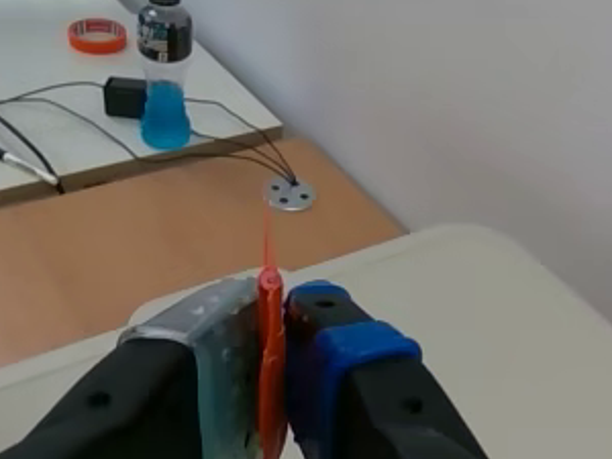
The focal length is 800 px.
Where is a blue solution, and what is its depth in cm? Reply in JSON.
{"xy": [166, 125], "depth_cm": 114.1}
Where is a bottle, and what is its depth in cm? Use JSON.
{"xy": [166, 27], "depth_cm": 102.0}
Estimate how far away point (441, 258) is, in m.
0.697
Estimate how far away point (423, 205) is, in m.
1.047
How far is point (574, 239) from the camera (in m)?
0.852
